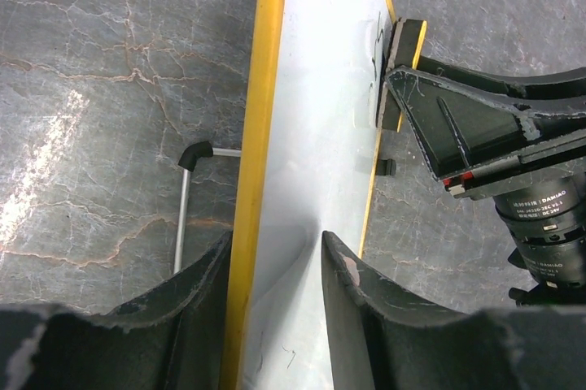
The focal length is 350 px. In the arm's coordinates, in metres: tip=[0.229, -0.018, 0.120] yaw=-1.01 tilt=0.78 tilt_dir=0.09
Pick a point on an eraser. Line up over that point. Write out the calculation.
Eraser: at (413, 37)
Going straight down, the gripper lands at: (214, 193)
Gap right in the picture ≈ 0.112 m
Gap up in the picture ≈ 0.101 m
Picture right, in the arm's axes = (cos(yaw), sin(yaw)) = (cos(-1.01), sin(-1.01)) = (0.532, -0.847)
Picture up, in the arm's axes = (-sin(yaw), cos(yaw)) = (0.847, 0.532)
Move = gap right × picture right + gap up × picture up = 0.112 × (0.532, -0.847) + 0.101 × (0.847, 0.532) = (0.145, -0.041) m
Goal = tip + move = (0.229, -0.018) + (0.145, -0.041) = (0.374, -0.059) m
Distance to move = √(0.145² + (-0.041)²) = 0.151 m
Lined up before the move (within 0.02 m)? 0.151 ≥ 0.02, so no
